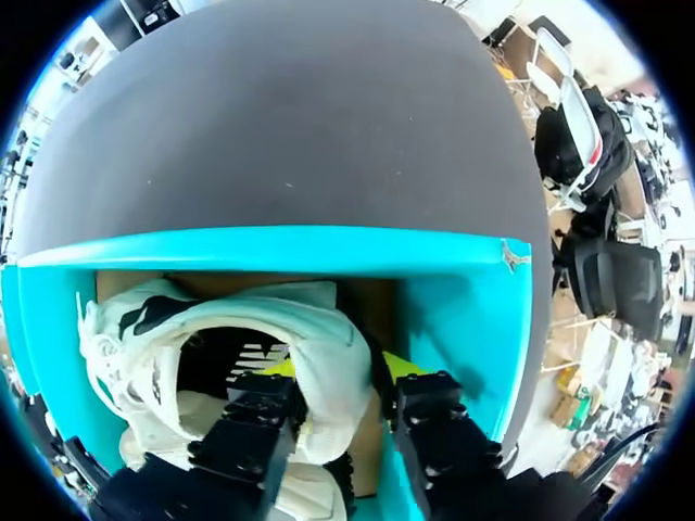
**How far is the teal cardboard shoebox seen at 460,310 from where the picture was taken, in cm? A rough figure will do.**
Looking through the camera, the teal cardboard shoebox seen at 460,310 is about 9 centimeters away.

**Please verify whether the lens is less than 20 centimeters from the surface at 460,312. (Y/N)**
Y

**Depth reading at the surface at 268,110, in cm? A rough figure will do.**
By my estimate, the surface at 268,110 is 19 centimeters from the camera.

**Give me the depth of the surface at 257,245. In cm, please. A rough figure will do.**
The surface at 257,245 sits 5 centimeters from the camera.

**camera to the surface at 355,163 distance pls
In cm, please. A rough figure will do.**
From the viewpoint of this photo, the surface at 355,163 is 19 centimeters away.

